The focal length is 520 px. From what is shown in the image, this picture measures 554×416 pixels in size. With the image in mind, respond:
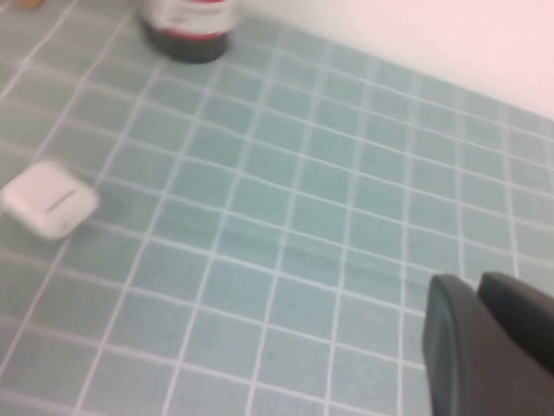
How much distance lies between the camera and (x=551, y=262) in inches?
17.78

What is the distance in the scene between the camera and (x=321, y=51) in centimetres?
54.0

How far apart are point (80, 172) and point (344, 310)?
21.7 cm

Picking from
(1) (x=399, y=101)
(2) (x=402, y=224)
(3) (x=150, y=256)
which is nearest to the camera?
(3) (x=150, y=256)

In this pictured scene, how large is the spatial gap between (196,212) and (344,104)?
0.656ft

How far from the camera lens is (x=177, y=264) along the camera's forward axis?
0.361 meters

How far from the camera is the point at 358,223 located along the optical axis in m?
0.423

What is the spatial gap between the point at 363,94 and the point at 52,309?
0.348 meters

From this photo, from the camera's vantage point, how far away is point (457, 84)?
1.852ft

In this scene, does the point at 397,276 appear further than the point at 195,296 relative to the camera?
Yes

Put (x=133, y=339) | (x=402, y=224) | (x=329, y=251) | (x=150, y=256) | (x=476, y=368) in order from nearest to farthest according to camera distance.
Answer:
(x=476, y=368) < (x=133, y=339) < (x=150, y=256) < (x=329, y=251) < (x=402, y=224)

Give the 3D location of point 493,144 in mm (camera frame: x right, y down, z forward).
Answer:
(224, -70, 525)

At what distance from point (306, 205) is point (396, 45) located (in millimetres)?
231

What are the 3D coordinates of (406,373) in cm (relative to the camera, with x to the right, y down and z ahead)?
(9.3, 10.9, 35.6)

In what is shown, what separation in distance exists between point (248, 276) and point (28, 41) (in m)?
0.277

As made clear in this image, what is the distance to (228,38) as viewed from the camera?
19.27 inches

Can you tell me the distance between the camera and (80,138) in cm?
40.1

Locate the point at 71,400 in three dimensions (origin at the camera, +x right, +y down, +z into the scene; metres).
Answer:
(-0.111, 0.105, 0.295)

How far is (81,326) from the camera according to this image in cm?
32.1

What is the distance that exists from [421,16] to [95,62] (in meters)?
0.311

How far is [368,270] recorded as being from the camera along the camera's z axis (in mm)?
398

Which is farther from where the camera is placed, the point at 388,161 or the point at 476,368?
the point at 388,161

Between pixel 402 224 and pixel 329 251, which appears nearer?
pixel 329 251
